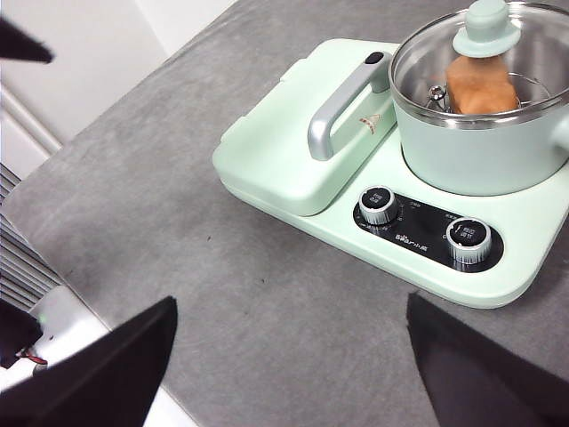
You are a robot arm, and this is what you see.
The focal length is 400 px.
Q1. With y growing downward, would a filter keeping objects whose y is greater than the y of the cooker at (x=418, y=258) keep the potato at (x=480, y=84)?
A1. no

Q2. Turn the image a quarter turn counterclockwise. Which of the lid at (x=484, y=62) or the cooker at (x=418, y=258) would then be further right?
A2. the cooker

